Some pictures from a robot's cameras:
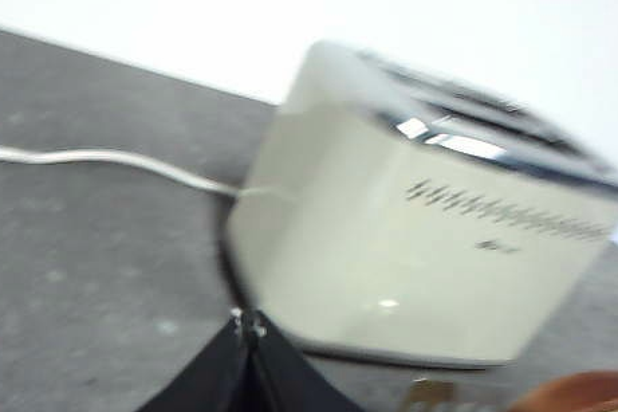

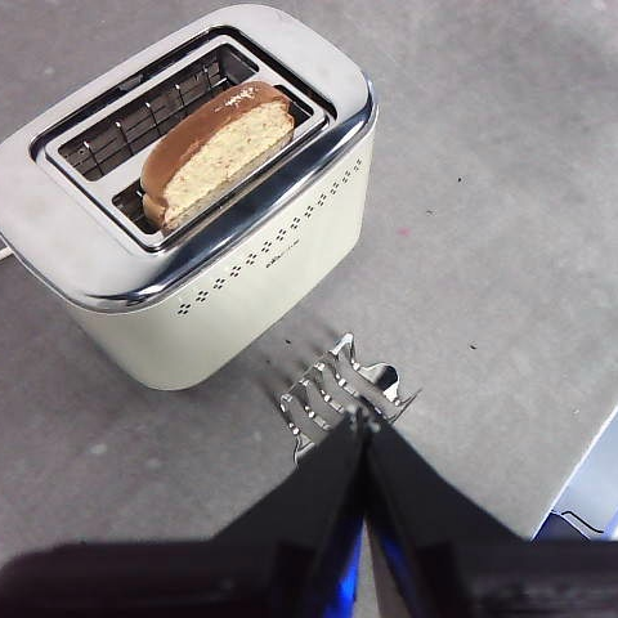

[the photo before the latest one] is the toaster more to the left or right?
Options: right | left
right
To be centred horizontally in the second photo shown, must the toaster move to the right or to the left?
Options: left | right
right
